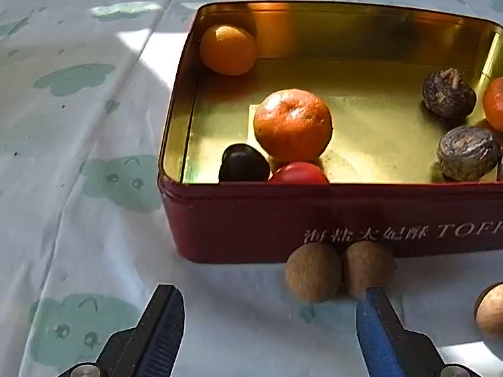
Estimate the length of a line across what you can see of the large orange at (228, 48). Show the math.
Real span ≈ 3.4 cm
Edge pixels: (221, 73), (236, 26)
Span in pixels = √((236 − 221)² + (73 − 26)²) = 49 px
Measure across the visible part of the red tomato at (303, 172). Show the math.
Real span ≈ 2.3 cm
Edge pixels: (274, 172), (323, 172)
Span in pixels = 323 − 274 = 49 px
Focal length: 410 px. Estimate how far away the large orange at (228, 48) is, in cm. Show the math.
Distance from the camera = focal length × real span / span in pixels = 410 × 3.4 / 49 = 28.4 cm
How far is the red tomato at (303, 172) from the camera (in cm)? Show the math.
Distance from the camera = focal length × real span / span in pixels = 410 × 2.3 / 49 = 19.2 cm
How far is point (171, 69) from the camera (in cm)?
29.8
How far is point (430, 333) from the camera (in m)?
0.163
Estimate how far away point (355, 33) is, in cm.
28.9
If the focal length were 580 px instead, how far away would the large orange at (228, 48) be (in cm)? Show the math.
Distance from the camera = focal length × real span / span in pixels = 580 × 3.4 / 49 = 40.2 cm
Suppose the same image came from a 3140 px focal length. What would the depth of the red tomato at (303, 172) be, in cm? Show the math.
Distance from the camera = focal length × real span / span in pixels = 3140 × 2.3 / 49 = 147.4 cm
